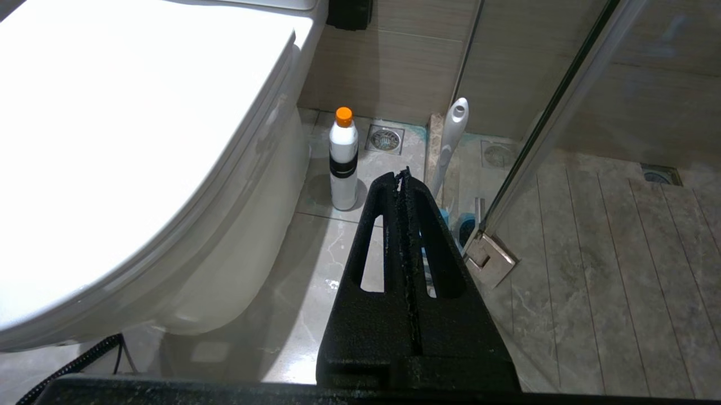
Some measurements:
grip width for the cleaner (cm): 5.9
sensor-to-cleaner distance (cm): 74.1
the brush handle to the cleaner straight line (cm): 29.4
